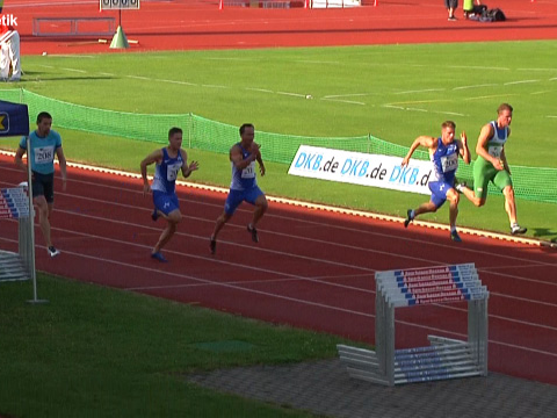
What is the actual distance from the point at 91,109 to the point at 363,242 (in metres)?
14.5

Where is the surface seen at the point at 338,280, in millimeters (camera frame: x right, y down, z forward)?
(745, 889, 20699)

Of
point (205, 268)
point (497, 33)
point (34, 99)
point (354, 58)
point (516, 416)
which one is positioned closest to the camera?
point (516, 416)

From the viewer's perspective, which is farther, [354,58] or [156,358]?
[354,58]

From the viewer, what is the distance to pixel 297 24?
217 feet

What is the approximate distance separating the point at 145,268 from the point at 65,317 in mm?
3477

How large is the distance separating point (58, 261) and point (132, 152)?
1149 centimetres

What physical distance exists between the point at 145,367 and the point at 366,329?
314 cm

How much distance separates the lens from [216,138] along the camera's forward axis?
33.7 metres

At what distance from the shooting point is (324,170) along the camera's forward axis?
1180 inches

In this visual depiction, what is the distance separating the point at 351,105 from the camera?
4071 centimetres

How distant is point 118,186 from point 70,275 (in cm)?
825

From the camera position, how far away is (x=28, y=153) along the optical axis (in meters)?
20.0

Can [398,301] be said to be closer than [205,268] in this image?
Yes

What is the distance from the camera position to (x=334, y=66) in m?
49.7

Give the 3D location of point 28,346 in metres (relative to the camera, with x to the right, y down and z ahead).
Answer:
(-2.49, 1.37, 16.56)

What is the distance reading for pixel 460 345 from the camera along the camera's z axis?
15.7 m

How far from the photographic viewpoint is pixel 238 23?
218 ft

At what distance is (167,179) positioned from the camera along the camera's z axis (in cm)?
2168

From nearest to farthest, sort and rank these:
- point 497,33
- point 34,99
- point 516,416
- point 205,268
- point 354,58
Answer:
point 516,416 < point 205,268 < point 34,99 < point 354,58 < point 497,33

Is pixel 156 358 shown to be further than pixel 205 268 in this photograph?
No

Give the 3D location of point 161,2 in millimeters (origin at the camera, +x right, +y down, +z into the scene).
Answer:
(-5494, -9703, 78286)

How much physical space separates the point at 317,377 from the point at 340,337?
1.93 meters
